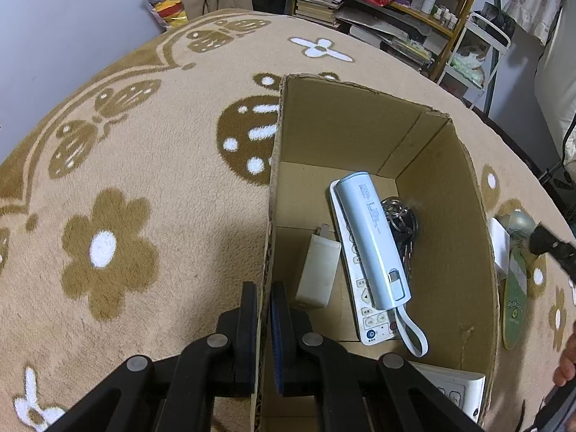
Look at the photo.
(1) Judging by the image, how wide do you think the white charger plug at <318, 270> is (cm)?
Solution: My estimate is 2.6 cm.
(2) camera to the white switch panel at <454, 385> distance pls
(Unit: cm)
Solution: Around 10.9 cm.
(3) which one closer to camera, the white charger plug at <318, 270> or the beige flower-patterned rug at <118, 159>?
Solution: The white charger plug is nearer the lens.
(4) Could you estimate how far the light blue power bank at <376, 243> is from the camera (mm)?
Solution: Maybe 178 mm.
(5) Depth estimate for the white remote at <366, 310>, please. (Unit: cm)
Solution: Looks like 19.1 cm.
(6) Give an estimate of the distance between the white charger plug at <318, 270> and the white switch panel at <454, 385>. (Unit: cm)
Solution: That's roughly 13.2 cm.
